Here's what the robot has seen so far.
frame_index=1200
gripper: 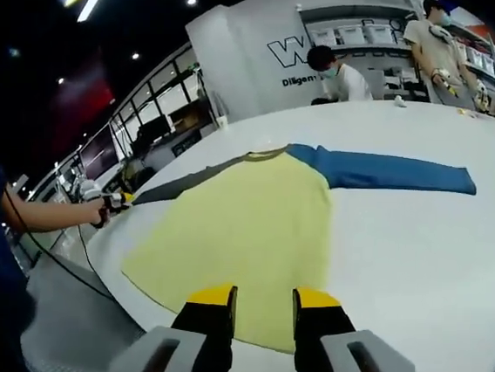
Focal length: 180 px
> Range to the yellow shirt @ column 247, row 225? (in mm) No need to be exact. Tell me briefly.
Looks like 275 mm.
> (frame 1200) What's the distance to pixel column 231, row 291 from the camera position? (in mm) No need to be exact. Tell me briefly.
I'd say 86 mm.
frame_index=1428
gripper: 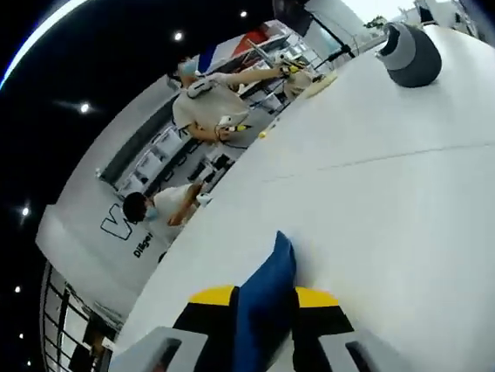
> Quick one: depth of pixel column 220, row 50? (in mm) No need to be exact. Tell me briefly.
Pixel column 220, row 50 sits about 3156 mm away.
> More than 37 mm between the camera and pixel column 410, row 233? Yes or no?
Yes
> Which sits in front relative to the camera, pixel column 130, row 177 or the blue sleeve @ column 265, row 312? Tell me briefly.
The nearer one is the blue sleeve @ column 265, row 312.
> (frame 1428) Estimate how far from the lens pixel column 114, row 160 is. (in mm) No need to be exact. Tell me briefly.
Depth: 1747 mm.
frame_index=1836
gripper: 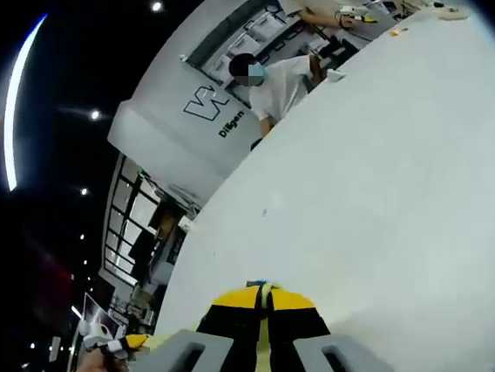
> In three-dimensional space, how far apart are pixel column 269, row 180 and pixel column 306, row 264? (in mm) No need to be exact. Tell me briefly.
It comes to 212 mm.
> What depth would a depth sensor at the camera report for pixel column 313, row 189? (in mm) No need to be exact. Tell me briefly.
It's 258 mm away.
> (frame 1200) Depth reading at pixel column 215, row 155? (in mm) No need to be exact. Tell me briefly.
Around 703 mm.
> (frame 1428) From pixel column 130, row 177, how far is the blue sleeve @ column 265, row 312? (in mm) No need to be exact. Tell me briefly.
Around 2213 mm.
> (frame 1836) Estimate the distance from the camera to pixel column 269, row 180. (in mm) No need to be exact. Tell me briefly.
Approximately 376 mm.
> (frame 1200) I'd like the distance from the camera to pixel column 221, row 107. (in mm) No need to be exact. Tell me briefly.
Its depth is about 2770 mm.
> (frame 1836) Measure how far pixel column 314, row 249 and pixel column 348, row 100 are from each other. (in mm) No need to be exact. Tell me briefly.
My estimate is 316 mm.
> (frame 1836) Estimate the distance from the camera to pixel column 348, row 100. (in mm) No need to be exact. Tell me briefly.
Estimated at 318 mm.
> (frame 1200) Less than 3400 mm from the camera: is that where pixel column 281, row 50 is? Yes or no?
Yes
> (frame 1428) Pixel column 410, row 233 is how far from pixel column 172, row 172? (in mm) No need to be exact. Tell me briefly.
The distance is about 2745 mm.
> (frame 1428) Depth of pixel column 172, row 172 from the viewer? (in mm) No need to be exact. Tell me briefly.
I'd say 2541 mm.
